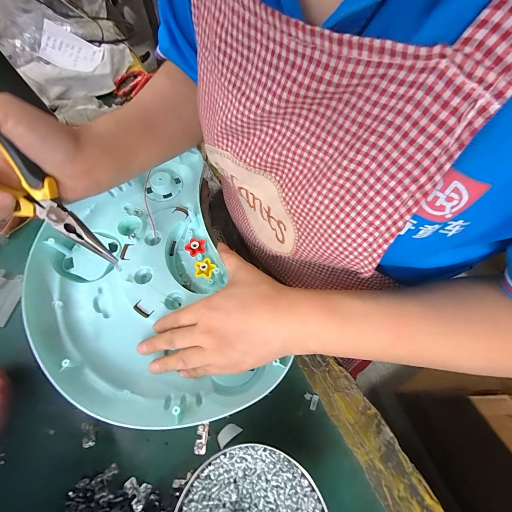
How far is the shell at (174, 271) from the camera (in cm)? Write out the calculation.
Edges: (97, 195), (202, 424)
Real size ≈ 28.5 cm
Size in pixels = √((202 - 97)² + (424 - 195)²) = 252 px
Focal length ≈ 250 px
Depth = focal length · real size / size in pixels = 250 · 28.5 / 252 = 28.3 cm
